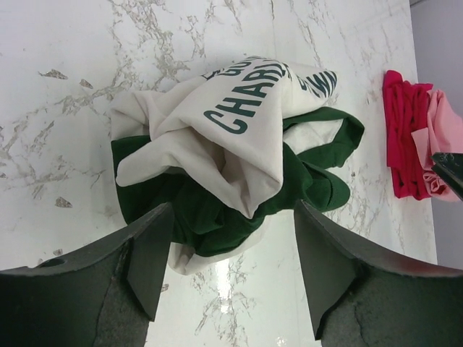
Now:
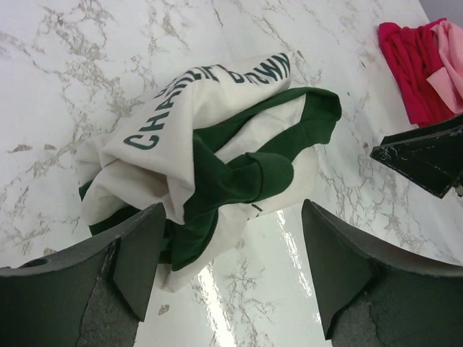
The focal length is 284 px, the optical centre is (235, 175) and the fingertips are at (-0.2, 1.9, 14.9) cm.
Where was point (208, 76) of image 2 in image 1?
[289, 76]
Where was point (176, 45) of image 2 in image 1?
[230, 21]
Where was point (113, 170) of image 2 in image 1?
[179, 139]
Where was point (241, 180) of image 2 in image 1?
[311, 191]
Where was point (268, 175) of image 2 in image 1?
[336, 193]
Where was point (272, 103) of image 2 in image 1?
[316, 116]
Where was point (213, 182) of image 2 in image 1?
[294, 187]
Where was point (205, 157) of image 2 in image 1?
[289, 160]
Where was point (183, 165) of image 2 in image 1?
[278, 164]
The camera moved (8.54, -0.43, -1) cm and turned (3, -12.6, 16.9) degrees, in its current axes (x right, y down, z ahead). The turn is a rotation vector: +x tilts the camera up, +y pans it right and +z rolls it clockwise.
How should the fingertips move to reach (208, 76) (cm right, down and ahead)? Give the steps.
In image 1: (289, 76)
Lens distortion: small
Corrected for the turn = (289, 76) rotated by (-3, 12.6, -16.9) degrees = (324, 66)
Shift in x = 324 - 208 = 116 px
Pixels from centre = 324 - 235 = 89 px
Depth = (focal length × move right - pixels from centre × move ahead) / shift = (284 × 8.54 - 89 × (-1)) / 116 = (2425.36 - (-89)) / 116 = 2514.36 / 116 = 21.7 cm
Right of the camera = (x - centre x) × depth / focal length = (208 - 235) × 21.7 / 284 = -2.1 cm
Down from the camera = (y - centre y) × depth / focal length = (76 - 175) × 21.7 / 284 = -7.6 cm
Offset = (right, down, depth) - fingertips = (-2.1, -7.6, 21.7) - (-0.2, 1.9, 14.9) = (-1.9, -9.5, 6.8) cm
Would closing now pinch that exact spot? no
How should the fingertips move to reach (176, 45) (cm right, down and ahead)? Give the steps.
In image 1: (230, 21)
Lens distortion: small
Corrected for the turn = (230, 21) rotated by (-3, 12.6, -16.9) degrees = (250, 38)
Shift in x = 250 - 176 = 74 px
Pixels from centre = 250 - 235 = 15 px
Depth = (focal length × move right - pixels from centre × move ahead) / shift = (284 × 8.54 - 15 × (-1)) / 74 = (2425.36 - (-15)) / 74 = 2440.36 / 74 = 33.0 cm
Right of the camera ≈ -7.0 cm
Down from the camera ≈ -15.2 cm
Offset = (right, down, depth) - fingertips = (-7.0, -15.2, 33.0) - (-0.2, 1.9, 14.9) = (-6.8, -17.1, 18.1) cm
Would closing now pinch that exact spot? no
